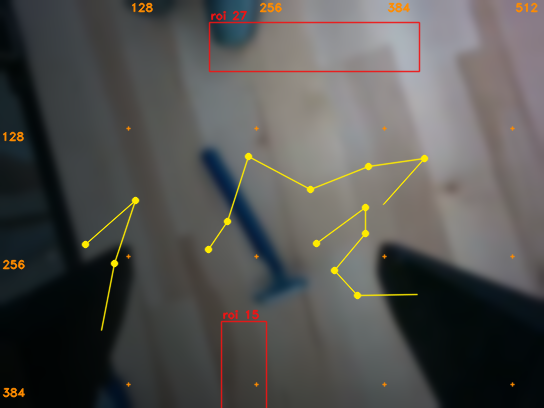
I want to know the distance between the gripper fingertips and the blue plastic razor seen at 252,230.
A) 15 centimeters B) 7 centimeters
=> A)
